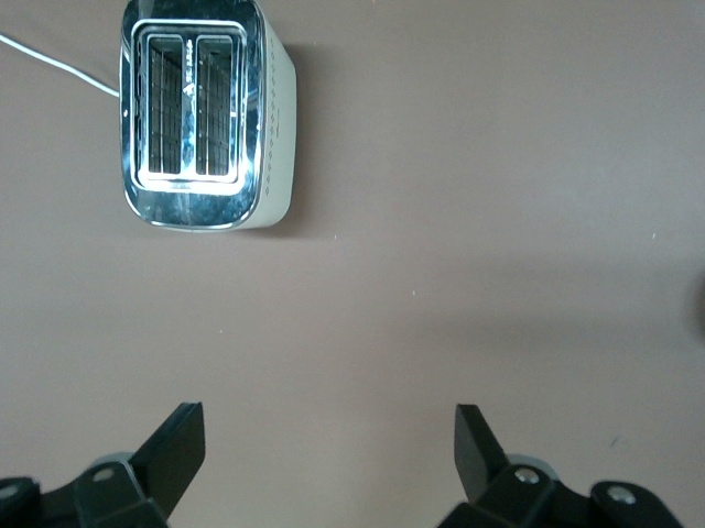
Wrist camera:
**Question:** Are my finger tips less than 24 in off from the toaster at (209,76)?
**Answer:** yep

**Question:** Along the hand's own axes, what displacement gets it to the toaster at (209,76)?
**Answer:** 6.0 in left, then 9.8 in up, then 12.9 in forward

